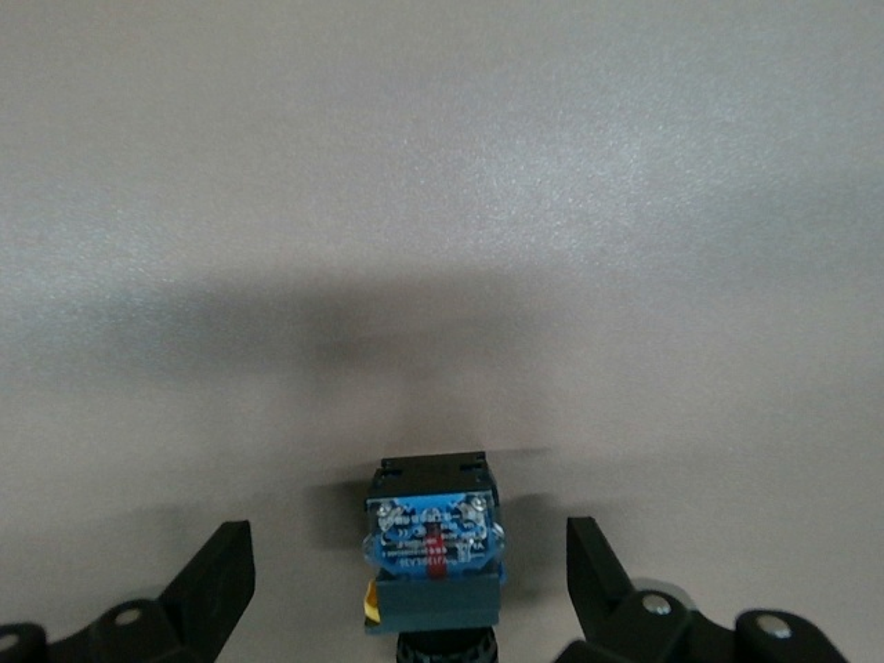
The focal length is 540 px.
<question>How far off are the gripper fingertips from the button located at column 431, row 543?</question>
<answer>3.7 centimeters</answer>
